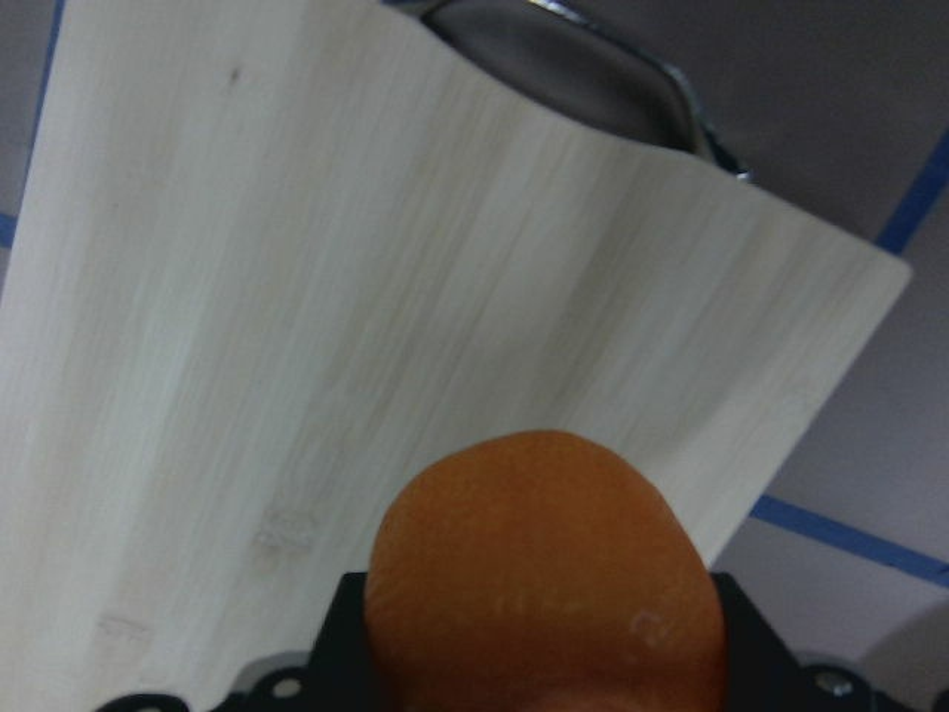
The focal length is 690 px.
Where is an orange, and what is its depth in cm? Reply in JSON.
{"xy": [540, 571], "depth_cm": 11.8}
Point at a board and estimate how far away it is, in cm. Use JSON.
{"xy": [297, 297], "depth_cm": 19.8}
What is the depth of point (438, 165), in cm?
18.6
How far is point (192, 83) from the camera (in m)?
0.176
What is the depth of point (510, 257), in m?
0.196
